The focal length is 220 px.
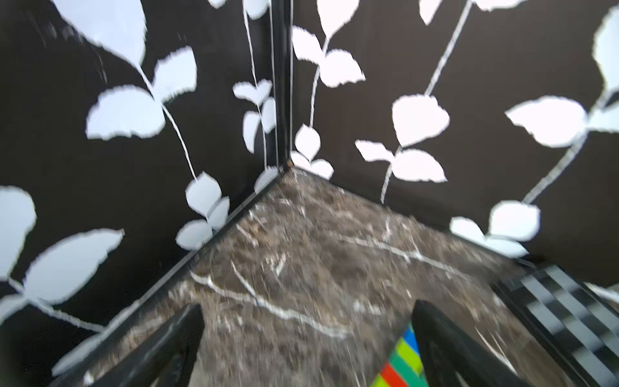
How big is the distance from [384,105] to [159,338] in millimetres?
473

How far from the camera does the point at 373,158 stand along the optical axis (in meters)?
0.518

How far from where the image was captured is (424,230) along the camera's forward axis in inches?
19.13

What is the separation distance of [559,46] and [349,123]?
12.65 inches

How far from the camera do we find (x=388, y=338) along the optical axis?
33.4cm

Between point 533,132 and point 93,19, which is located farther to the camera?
point 533,132

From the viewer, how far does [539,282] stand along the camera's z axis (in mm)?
377

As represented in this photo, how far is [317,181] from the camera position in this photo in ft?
1.925

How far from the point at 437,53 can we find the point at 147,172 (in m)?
0.495

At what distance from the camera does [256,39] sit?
42.5 cm

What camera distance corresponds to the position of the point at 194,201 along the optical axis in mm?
429

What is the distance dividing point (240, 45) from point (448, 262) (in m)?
0.558

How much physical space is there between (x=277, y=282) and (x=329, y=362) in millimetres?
137

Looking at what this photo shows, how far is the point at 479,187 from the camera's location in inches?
17.11

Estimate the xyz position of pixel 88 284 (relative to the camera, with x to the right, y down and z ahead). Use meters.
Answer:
(-0.310, 0.131, 0.311)

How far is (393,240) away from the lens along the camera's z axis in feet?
1.521

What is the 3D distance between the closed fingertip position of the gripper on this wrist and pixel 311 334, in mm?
287

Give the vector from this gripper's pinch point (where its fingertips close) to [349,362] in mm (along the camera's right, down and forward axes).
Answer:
(65, 185, 215)

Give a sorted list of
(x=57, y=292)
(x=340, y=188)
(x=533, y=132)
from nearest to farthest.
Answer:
(x=57, y=292) → (x=533, y=132) → (x=340, y=188)

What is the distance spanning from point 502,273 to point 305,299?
38.6 centimetres

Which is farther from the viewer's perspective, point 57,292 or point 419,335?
point 57,292

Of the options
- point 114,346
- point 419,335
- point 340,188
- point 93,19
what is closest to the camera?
point 419,335

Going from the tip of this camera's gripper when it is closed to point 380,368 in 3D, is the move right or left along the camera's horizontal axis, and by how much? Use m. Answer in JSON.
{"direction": "right", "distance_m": 0.108}

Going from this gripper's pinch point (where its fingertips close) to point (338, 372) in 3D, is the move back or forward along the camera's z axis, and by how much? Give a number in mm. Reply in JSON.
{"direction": "forward", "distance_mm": 207}

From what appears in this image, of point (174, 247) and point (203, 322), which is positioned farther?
point (174, 247)

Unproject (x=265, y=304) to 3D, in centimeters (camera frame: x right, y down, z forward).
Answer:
(-6.4, 18.2, 36.1)

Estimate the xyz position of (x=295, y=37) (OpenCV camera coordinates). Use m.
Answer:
(-0.017, -0.298, 0.462)
